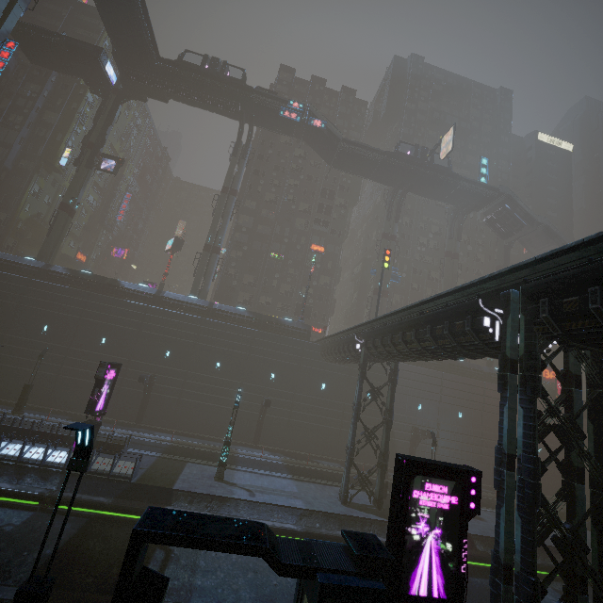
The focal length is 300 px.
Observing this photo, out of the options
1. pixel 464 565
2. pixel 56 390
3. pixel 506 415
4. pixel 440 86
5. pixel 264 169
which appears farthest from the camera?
pixel 440 86

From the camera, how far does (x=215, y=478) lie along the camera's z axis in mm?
19984

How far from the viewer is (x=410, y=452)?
3478 centimetres

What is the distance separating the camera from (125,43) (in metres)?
35.8

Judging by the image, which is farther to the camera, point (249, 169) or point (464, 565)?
point (249, 169)

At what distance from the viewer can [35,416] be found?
2553 centimetres

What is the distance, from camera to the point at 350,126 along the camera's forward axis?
2263 inches

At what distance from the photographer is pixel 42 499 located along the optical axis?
48.9 feet

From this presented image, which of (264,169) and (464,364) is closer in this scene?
(464,364)

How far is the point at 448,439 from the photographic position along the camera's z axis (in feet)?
119

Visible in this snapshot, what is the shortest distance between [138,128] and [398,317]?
79.3 m

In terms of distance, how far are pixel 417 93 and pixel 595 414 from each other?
6907 centimetres

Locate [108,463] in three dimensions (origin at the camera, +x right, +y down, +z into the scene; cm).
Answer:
(-1133, 950, 1773)

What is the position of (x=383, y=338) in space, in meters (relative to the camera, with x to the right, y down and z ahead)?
(5.30, 2.39, 19.38)

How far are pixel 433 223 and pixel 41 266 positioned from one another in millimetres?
58662

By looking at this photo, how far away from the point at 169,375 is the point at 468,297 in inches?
1176

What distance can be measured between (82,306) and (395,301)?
4374cm

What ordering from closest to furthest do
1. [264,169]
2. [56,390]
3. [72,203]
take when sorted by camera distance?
[56,390], [72,203], [264,169]

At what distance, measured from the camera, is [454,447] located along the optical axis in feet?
119

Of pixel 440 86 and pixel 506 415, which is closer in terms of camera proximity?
pixel 506 415

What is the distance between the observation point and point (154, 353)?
1277 inches

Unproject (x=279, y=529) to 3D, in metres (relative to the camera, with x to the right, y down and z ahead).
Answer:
(-1.20, 12.32, 16.33)

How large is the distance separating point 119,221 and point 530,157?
9358 centimetres
